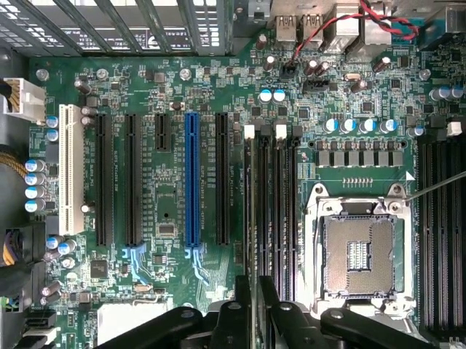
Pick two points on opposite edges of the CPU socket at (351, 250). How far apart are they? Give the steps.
True size ≈ 7.8 cm
Edges: (304, 250), (412, 250)
Apparent size = 412 − 304 = 108 px
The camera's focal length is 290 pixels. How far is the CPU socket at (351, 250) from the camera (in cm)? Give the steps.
Depth = focal length × true size ÷ apparent size = 290 × 7.8 ÷ 108 = 20.9 cm
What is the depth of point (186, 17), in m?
0.157
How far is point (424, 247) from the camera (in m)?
0.202
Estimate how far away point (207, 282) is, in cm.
18.9
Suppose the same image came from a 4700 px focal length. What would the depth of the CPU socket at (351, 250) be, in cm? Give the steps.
Depth = focal length × true size ÷ apparent size = 4700 × 7.8 ÷ 108 = 339.4 cm
